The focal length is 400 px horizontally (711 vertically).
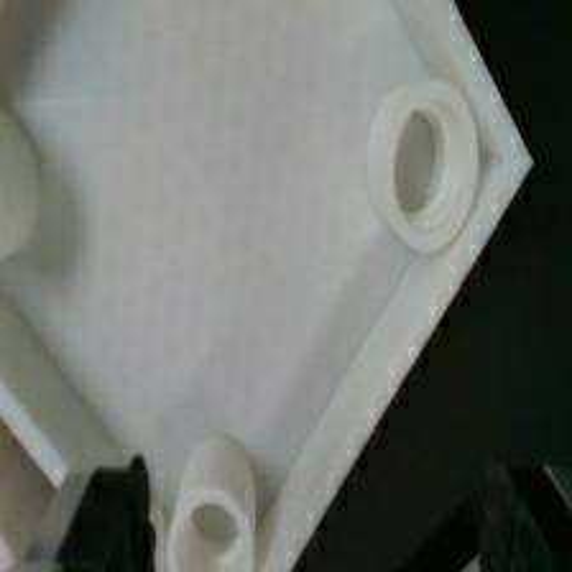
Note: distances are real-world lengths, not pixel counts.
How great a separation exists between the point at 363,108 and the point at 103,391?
0.412 ft

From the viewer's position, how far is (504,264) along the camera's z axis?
17.4cm

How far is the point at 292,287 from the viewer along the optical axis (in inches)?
6.62

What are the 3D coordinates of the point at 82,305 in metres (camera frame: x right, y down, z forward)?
(-0.084, 0.005, 0.164)

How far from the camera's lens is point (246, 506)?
0.559ft

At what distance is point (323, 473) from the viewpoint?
17.4 cm

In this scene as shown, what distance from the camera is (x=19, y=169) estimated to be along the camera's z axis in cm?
14.9

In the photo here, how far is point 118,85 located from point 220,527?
0.112 m

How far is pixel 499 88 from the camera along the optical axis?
0.163m

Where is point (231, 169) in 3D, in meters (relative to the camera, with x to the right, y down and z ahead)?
(-0.023, -0.025, 0.160)

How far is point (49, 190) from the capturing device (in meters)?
0.158

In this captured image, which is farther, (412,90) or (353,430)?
(353,430)

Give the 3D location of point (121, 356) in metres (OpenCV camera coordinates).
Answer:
(-0.070, 0.017, 0.168)

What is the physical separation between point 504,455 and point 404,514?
48mm

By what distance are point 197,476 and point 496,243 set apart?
13.8cm

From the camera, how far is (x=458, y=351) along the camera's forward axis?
178mm

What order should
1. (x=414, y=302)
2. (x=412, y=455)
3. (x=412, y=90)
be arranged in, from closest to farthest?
(x=412, y=90), (x=414, y=302), (x=412, y=455)

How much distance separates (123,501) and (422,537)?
154 mm

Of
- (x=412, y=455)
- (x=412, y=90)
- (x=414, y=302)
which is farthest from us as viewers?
(x=412, y=455)

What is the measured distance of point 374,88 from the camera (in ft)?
0.521

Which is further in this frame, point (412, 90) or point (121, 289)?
point (121, 289)

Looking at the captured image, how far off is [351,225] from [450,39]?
5.3cm

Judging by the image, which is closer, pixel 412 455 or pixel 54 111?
pixel 54 111
